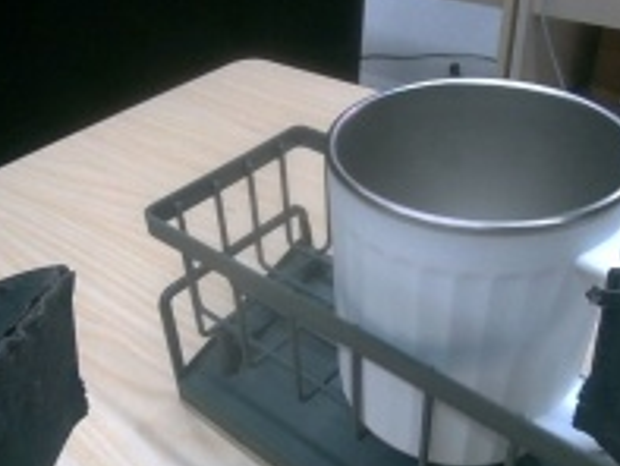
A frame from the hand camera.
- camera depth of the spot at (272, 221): 322 millimeters
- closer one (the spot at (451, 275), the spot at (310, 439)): the spot at (451, 275)
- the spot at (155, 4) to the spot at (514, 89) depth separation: 864 millimeters
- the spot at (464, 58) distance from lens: 2308 millimeters
